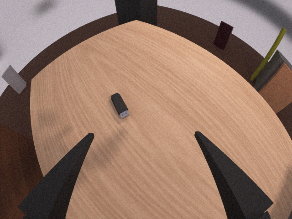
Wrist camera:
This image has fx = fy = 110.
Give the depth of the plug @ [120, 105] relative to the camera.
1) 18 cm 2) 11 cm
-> 1
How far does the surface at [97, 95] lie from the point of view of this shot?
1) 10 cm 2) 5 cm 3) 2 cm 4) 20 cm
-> 4
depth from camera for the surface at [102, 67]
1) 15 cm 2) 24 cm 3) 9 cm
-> 2
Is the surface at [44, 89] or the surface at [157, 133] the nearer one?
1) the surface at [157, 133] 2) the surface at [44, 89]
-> 1
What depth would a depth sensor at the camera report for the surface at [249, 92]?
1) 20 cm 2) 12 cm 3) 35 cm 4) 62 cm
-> 1
